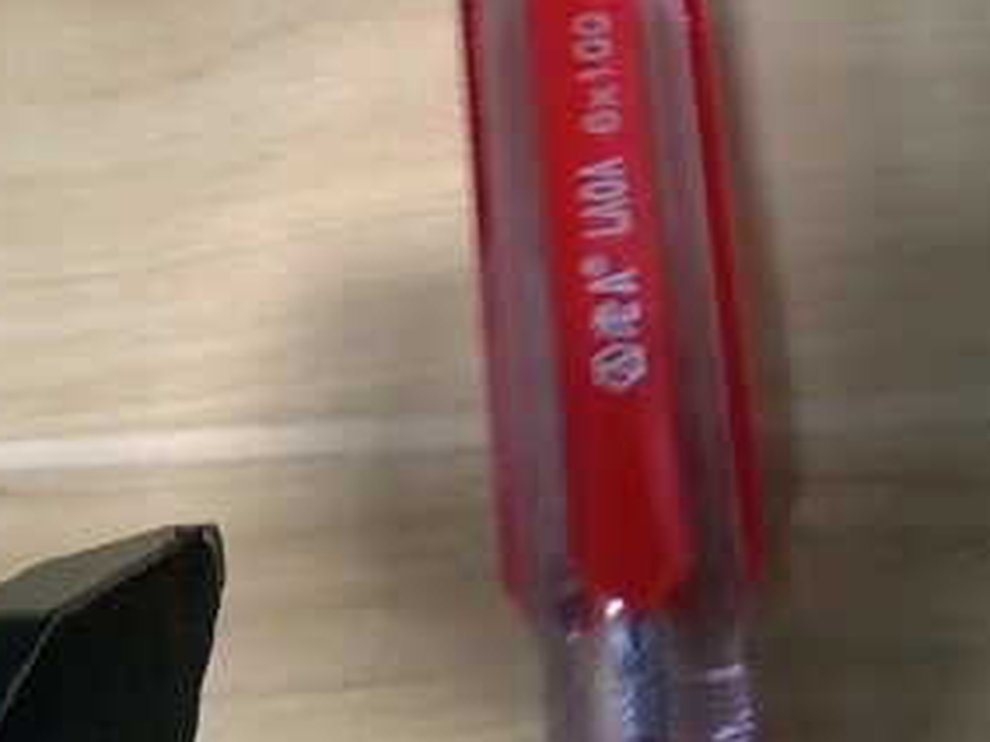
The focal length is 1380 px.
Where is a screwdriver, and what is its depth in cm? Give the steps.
Location: (603, 187)
Opposite edges: (519, 602), (752, 578)
Apparent span = sqrt((752 - 519)^2 + (602 - 578)^2) = 234 px
True span ≈ 2.0 cm
Depth = focal length * true span / apparent span = 1380 * 2.0 / 234 = 11.8 cm
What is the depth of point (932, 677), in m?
0.124
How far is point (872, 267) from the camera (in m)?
0.134
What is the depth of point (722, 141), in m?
0.139
